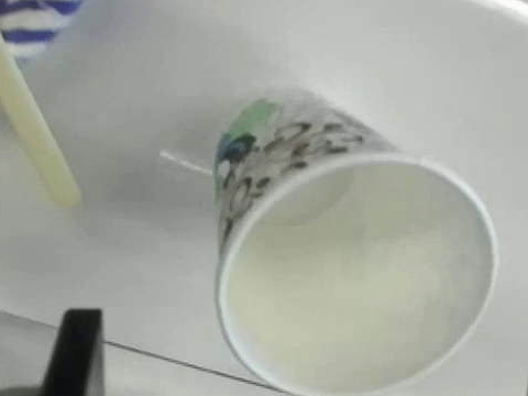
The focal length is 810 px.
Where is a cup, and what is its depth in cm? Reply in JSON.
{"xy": [358, 239], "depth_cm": 30.9}
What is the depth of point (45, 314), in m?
0.377
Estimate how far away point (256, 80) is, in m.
0.329
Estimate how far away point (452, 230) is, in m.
0.256
